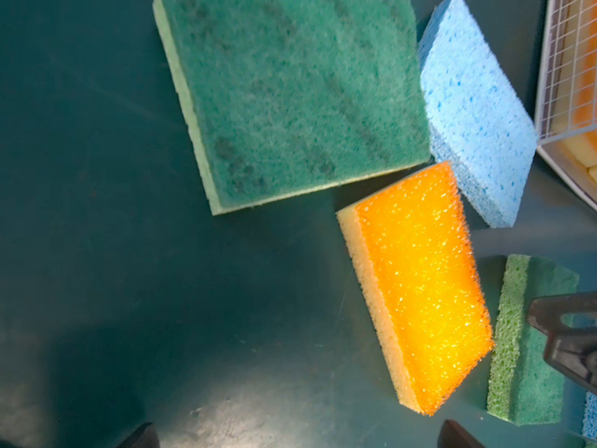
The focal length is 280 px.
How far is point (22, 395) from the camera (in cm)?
8.6
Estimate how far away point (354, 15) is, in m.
0.116
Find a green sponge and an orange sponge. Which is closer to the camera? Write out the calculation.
Green sponge: at (296, 75), depth ≈ 10.5 cm
Orange sponge: at (404, 230), depth ≈ 13.4 cm
Compare the depths: 10.5 < 13.4
Answer: green sponge
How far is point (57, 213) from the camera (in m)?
0.088
